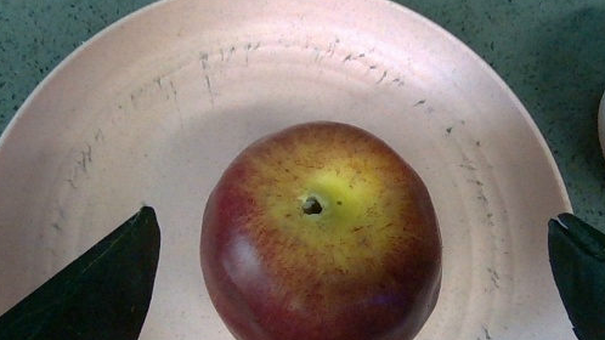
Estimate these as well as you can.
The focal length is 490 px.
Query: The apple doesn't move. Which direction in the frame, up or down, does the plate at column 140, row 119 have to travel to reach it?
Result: down
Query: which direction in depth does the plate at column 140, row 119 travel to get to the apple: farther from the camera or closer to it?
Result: closer
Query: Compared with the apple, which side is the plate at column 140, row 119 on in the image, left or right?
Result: left
